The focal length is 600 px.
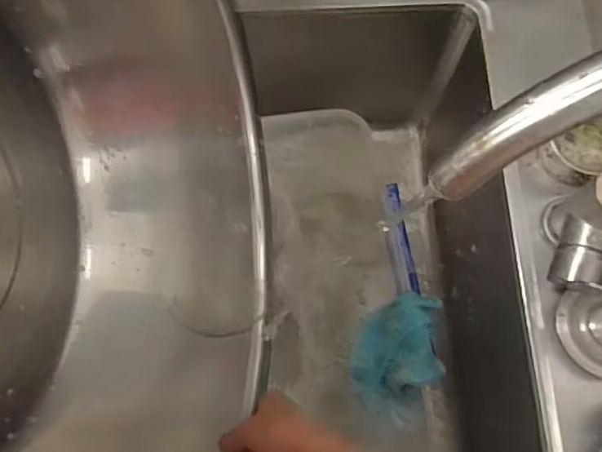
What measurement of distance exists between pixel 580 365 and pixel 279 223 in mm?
363

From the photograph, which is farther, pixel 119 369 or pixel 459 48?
pixel 459 48

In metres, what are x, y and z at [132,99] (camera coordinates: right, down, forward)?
(-0.163, -0.122, 0.577)

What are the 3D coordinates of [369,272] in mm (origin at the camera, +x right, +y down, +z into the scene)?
(81, 56, 706)

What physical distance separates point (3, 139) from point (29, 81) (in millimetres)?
69

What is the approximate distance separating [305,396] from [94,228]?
11.49 inches

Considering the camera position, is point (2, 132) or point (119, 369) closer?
point (2, 132)

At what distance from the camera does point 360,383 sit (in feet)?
2.188

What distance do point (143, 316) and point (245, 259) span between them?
124mm

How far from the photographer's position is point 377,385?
0.662 meters

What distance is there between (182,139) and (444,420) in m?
0.471

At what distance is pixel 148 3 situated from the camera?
21.00 inches

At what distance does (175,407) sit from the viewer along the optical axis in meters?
0.561

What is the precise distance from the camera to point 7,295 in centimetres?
50.5

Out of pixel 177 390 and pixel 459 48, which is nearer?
pixel 177 390

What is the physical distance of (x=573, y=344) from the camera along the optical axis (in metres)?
0.499

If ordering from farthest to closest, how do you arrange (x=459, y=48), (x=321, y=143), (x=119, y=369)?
(x=321, y=143), (x=459, y=48), (x=119, y=369)

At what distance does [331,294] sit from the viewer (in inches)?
27.76

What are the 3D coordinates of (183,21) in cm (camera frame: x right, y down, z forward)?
(-10.9, -19.0, 55.3)

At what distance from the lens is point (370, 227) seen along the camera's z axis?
719 mm

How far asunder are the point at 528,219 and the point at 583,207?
0.063 m

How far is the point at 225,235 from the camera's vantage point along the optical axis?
649 mm

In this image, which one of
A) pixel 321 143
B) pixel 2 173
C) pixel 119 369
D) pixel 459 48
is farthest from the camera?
pixel 321 143
